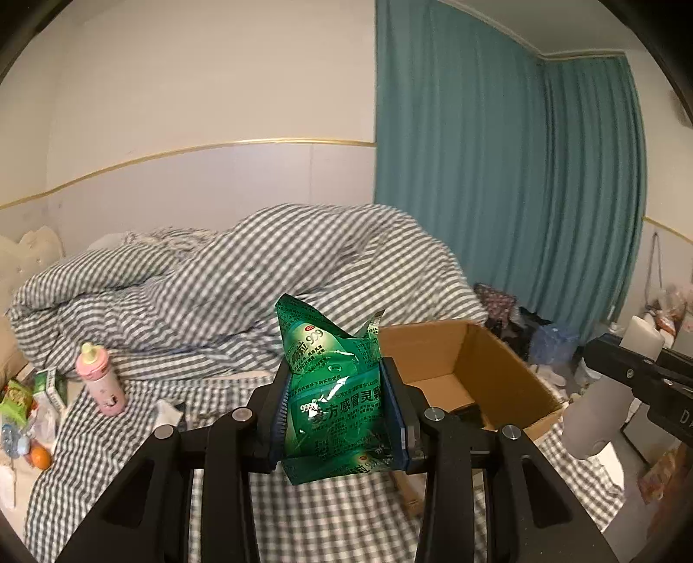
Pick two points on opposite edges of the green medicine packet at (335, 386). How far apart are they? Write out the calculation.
Actual span ~ 3.6 cm
Edge pixels: (288, 389), (380, 385)
Span in pixels = sqrt((380 - 288)**2 + (389 - 385)**2) = 92 px
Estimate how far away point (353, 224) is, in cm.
58.0
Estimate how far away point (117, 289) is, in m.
0.50
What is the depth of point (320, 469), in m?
0.10
